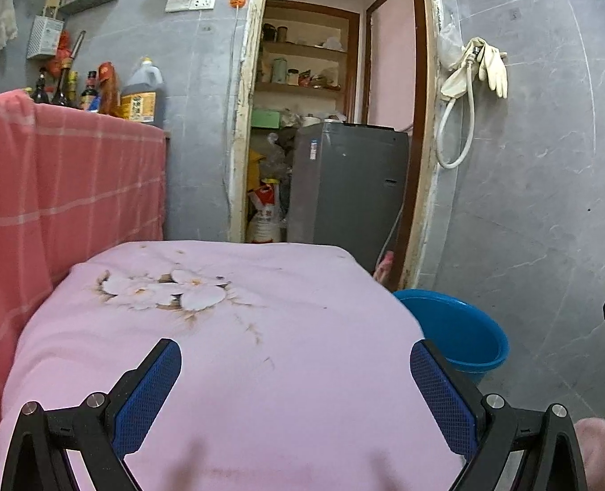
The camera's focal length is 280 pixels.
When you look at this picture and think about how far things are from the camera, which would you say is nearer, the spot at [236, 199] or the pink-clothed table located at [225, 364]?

Should be the pink-clothed table located at [225, 364].

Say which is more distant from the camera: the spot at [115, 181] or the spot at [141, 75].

The spot at [141, 75].

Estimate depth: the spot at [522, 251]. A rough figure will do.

25 inches from the camera.

